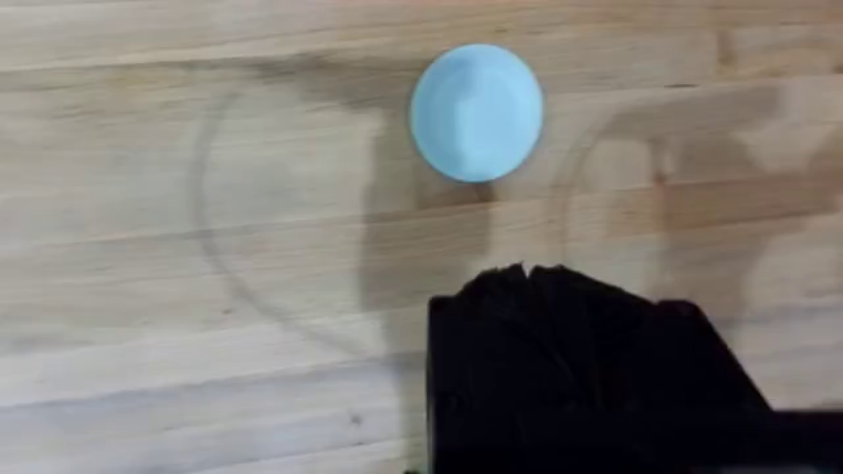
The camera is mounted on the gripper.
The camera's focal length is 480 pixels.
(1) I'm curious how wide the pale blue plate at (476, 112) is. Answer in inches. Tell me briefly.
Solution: It's about 4.6 inches across.
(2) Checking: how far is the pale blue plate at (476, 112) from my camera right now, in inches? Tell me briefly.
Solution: That's 16.4 inches.
